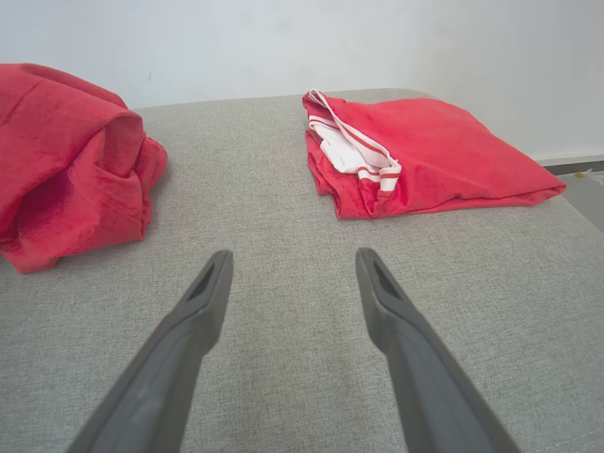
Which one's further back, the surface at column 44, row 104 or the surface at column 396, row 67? The surface at column 396, row 67.
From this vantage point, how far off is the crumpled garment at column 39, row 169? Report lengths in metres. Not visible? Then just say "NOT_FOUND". 0.190 metres.
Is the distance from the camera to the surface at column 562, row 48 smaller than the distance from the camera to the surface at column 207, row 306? No.
